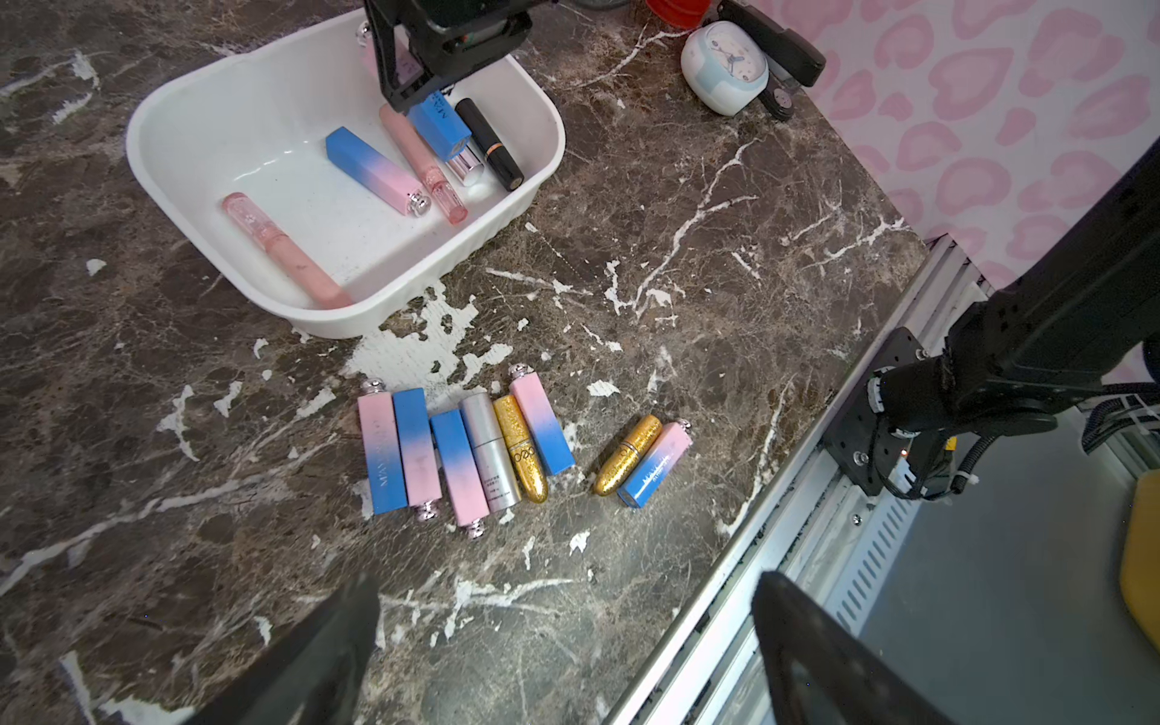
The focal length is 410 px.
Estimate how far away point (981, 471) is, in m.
0.447
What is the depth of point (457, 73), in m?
0.195
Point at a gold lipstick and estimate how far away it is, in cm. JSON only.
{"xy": [622, 461], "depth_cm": 30.6}
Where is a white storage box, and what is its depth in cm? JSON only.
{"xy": [227, 132], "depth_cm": 26.2}
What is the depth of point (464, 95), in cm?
35.5
